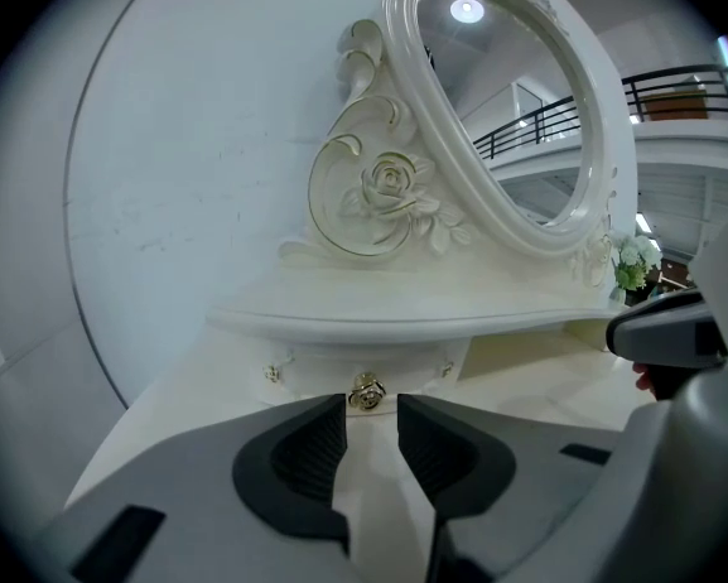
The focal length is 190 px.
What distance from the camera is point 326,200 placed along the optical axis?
0.186m

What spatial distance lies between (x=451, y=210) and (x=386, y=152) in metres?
0.100

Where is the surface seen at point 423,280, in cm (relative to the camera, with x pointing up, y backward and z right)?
(1.3, -22.4, 7.1)

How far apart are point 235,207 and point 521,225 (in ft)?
1.274

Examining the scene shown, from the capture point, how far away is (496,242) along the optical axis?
0.739 ft

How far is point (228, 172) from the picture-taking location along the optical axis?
20.9cm

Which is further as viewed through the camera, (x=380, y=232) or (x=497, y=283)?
(x=497, y=283)

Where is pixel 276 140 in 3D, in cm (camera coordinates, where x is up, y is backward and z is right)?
(19.7, -20.5, -11.5)

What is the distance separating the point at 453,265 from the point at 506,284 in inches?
4.10

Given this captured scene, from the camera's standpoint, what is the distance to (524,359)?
211 millimetres

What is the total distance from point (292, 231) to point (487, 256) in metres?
0.262

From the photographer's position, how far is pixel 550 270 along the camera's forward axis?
0.809 ft

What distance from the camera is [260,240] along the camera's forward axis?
23.6 centimetres

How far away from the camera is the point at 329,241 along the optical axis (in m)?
0.197

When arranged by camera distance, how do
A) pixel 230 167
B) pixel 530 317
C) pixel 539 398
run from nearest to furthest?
pixel 530 317 < pixel 539 398 < pixel 230 167

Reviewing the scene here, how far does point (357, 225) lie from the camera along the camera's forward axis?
0.648ft

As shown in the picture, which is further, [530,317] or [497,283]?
[497,283]

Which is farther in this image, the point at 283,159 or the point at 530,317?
the point at 283,159

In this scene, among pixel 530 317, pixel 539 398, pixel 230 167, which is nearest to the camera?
pixel 530 317

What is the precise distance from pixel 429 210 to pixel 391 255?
0.070 meters

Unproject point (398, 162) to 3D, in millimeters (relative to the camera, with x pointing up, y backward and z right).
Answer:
(134, -176, 33)

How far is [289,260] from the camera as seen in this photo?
205 millimetres

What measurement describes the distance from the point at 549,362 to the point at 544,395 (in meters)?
0.066
